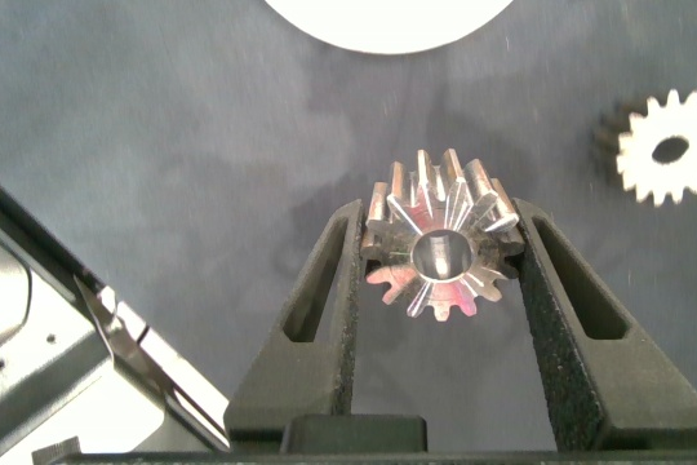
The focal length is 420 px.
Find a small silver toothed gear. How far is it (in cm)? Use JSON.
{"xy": [688, 122], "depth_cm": 16.0}
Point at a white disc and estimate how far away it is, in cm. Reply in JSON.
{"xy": [372, 26], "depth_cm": 16.4}
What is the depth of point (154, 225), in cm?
20.4
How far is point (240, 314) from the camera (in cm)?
22.2
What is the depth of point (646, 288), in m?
0.212
